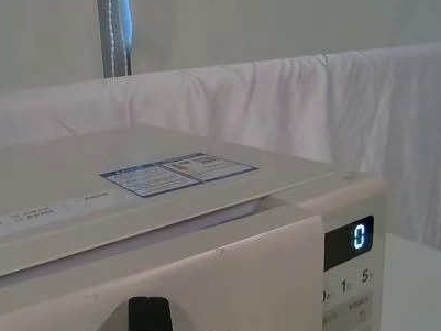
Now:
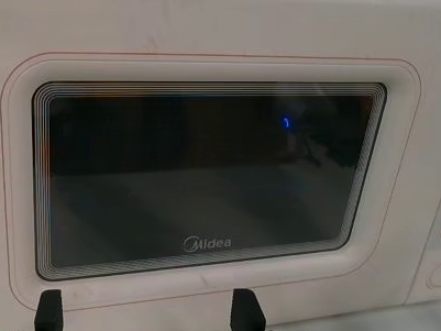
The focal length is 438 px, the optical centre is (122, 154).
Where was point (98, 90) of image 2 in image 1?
out of view
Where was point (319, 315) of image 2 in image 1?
out of view
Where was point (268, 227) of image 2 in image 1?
out of view
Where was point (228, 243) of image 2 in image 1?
out of view
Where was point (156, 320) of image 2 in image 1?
out of view
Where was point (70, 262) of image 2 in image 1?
out of view
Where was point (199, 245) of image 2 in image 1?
out of view
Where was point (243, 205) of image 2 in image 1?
out of view
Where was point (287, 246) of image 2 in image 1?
out of view
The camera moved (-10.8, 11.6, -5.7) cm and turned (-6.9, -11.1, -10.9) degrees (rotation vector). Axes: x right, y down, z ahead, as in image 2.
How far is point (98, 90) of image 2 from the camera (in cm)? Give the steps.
Same point in image 1: out of view, so can't triangulate
Depth by eye ≈ 23.0 cm
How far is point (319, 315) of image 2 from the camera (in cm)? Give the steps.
Same point in image 1: out of view, so can't triangulate
Depth by eye ≈ 33.6 cm
